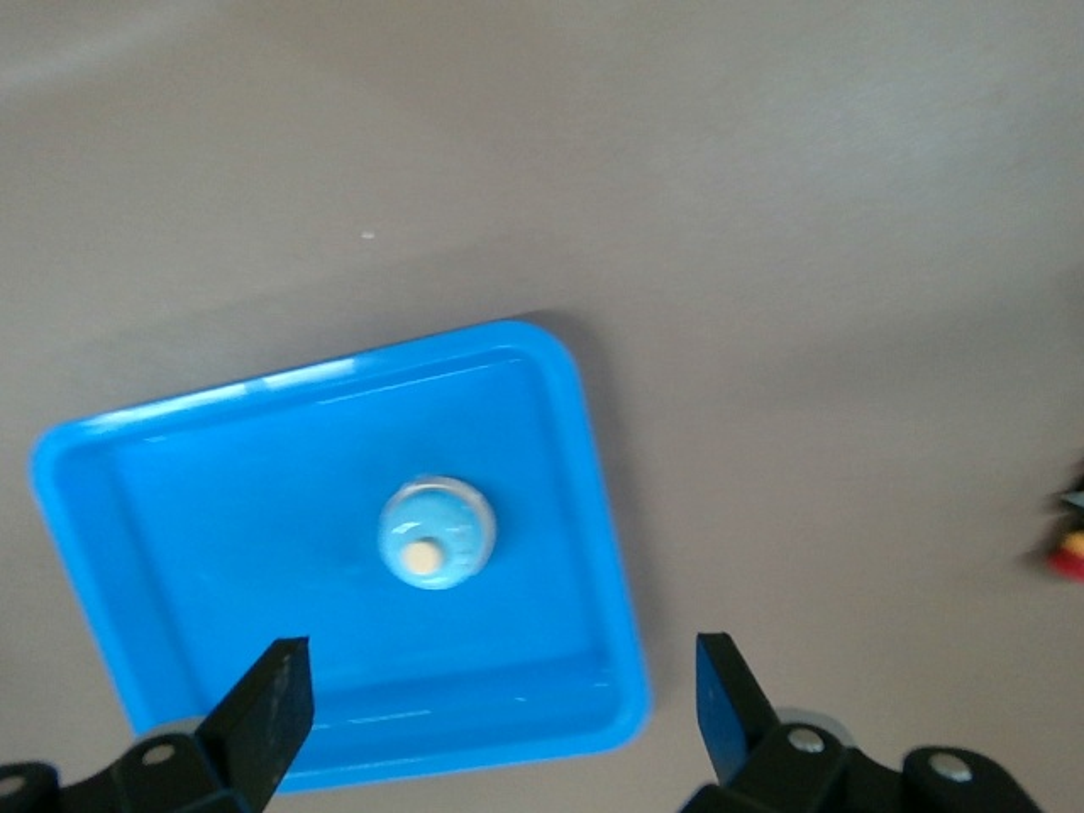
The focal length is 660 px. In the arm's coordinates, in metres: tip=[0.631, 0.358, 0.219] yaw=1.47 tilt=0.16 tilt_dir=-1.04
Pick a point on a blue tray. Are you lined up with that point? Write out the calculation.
Blue tray: at (212, 515)
Spot straight below the gripper: (569, 445)
Error right in the image ≈ -0.228 m
Error up in the image ≈ -0.057 m
Image right, in the arm's axes = (cos(yaw), sin(yaw)) = (cos(1.47), sin(1.47)) = (0.101, 0.995)
Image up, in the arm's axes = (-sin(yaw), cos(yaw)) = (-0.995, 0.101)
Move = error right × image right + error up × image up = -0.228 × (0.101, 0.995) + (-0.057) × (-0.995, 0.101) = (0.034, -0.233) m
Goal = tip + move = (0.631, 0.358) + (0.034, -0.233) = (0.665, 0.125) m
Distance to move = √(0.034² + (-0.233)²) = 0.235 m
Lined up (within 0.02 m)? 0.235 ≥ 0.02, so no
